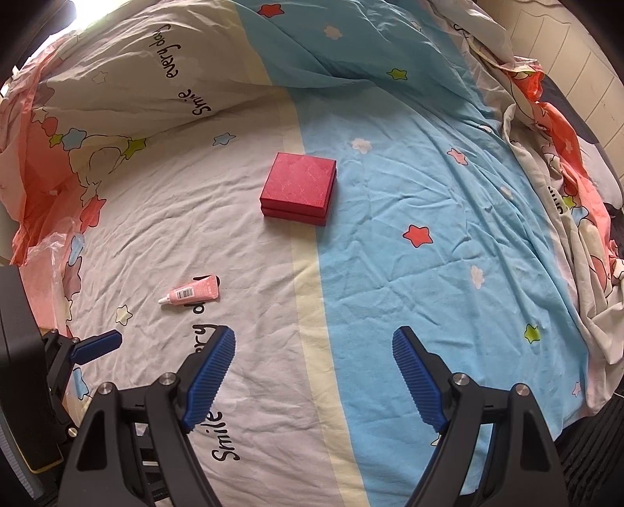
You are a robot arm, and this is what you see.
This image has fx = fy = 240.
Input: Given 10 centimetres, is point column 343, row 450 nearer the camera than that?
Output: no
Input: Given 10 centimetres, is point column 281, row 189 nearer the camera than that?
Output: no
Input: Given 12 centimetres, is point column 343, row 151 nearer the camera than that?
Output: no
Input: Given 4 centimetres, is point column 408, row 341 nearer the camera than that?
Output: no
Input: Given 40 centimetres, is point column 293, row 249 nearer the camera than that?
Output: yes
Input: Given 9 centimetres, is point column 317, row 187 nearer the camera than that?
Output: no
